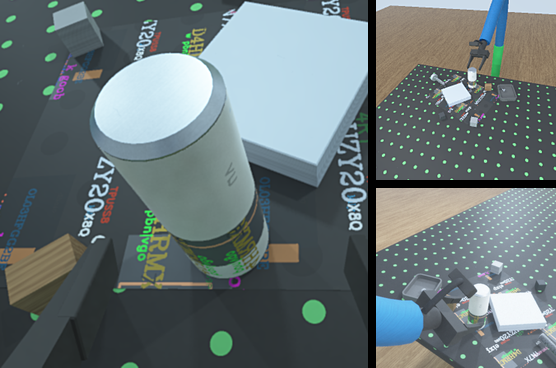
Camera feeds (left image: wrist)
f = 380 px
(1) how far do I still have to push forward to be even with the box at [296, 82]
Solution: The gripper's remaining advance to be level with the box at [296, 82] is 0.166 m.
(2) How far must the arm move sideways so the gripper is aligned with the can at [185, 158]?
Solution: The horizontal offset in the image from the tool tip to the can at [185, 158] is 0.016 m to the left.
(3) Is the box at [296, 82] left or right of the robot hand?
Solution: To grasp the box at [296, 82], the jaws have to slide right.
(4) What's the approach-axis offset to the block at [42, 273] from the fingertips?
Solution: Projected onto the approach axis, the distance from the fingertips to the block at [42, 273] comes to 0.060 m.
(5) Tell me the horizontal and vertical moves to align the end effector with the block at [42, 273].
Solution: To aim the arm at the block at [42, 273], jog it 0.108 m to the left and 0.060 m down.
